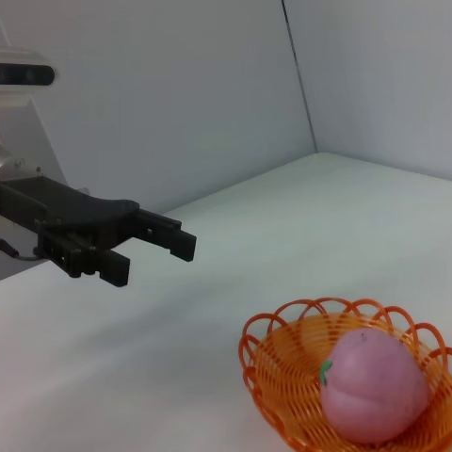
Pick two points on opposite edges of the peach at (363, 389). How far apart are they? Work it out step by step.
Physical size ≈ 6.2 cm
Edge pixels: (326, 416), (412, 355)
Apparent size = √((412 − 326)² + (416 − 355)²) = 105 px
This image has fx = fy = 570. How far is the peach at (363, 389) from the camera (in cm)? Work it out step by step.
Depth = focal length × physical size ÷ apparent size = 570 × 6.2 ÷ 105 = 33.7 cm
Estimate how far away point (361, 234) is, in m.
0.61
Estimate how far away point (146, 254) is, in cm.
74.0
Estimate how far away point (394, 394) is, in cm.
31.9
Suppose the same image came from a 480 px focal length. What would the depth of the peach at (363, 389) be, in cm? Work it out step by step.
Depth = focal length × physical size ÷ apparent size = 480 × 6.2 ÷ 105 = 28.3 cm
